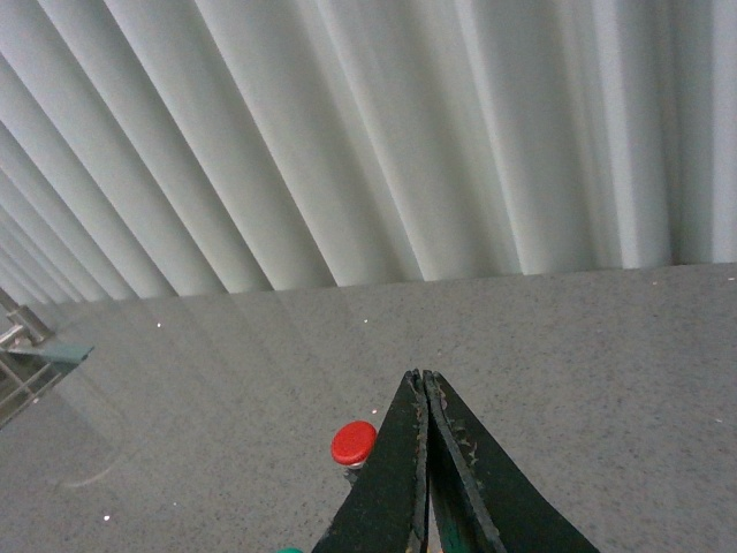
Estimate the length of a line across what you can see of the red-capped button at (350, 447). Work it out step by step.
Physical span ≈ 3.6 cm
Edges: (342, 464), (364, 421)
Span in pixels = √((364 - 342)² + (464 - 421)²) = 48 px
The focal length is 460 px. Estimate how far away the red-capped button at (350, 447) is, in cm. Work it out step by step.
Distance from the camera = focal length × physical span / span in pixels = 460 × 3.6 / 48 = 34.5 cm
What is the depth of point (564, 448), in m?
0.360
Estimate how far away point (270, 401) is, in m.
0.543
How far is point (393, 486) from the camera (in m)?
0.066
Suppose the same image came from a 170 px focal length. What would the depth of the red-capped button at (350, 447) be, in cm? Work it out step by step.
Distance from the camera = focal length × physical span / span in pixels = 170 × 3.6 / 48 = 12.8 cm
